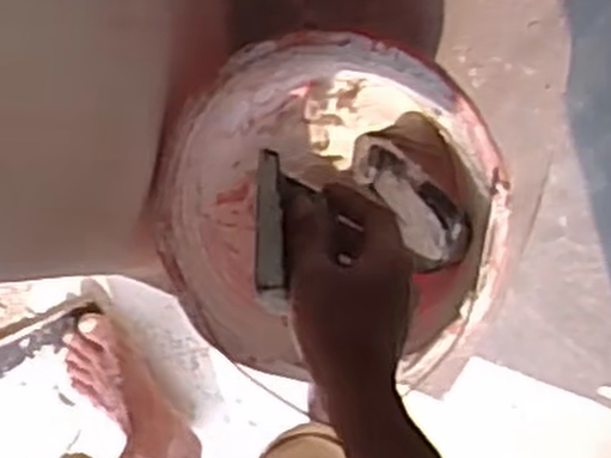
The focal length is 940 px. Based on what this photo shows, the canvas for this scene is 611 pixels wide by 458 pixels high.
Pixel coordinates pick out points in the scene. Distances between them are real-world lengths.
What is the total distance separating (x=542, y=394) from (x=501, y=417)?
6.2 cm

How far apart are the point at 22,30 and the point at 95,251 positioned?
15.8cm

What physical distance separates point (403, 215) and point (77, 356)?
668 mm

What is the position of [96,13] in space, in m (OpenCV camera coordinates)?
(-0.126, -0.130, 0.570)

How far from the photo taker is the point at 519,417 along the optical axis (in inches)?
47.94

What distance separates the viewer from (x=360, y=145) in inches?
29.19

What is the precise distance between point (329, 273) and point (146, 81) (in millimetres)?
204

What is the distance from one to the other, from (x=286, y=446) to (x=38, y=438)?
58.6 centimetres

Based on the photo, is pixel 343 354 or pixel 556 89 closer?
pixel 343 354

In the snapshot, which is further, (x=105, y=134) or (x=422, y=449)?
(x=105, y=134)

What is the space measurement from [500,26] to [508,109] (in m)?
0.068

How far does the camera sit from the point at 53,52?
1.764 ft

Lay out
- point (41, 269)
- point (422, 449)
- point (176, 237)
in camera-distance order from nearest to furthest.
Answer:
point (422, 449), point (41, 269), point (176, 237)

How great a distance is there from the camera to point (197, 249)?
699 mm

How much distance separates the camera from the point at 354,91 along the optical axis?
732 millimetres

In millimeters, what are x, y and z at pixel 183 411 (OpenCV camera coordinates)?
(-157, 236, 1247)

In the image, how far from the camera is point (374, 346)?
0.505 meters

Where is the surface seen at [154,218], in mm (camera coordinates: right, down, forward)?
(-103, -8, 656)

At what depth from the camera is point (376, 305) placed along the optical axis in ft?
1.678

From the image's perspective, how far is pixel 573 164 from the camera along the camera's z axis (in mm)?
933

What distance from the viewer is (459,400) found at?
4.048ft

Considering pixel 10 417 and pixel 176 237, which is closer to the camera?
pixel 176 237

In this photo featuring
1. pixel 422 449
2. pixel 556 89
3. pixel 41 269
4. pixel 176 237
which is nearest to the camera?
pixel 422 449
